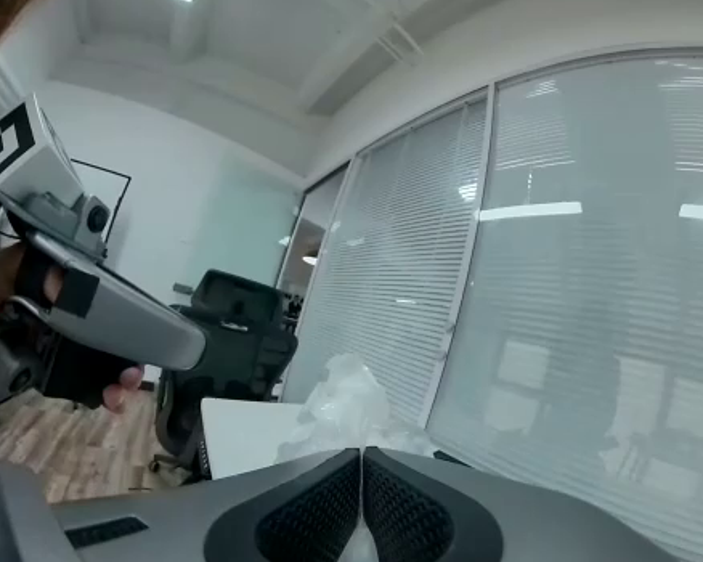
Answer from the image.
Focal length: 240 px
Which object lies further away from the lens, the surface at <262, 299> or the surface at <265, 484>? surface at <262, 299>
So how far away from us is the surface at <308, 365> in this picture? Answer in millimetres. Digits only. 1299
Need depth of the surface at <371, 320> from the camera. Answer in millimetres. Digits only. 1024
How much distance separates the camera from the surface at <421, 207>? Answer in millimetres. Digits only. 1032
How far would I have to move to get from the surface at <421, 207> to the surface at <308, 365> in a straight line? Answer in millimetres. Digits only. 996
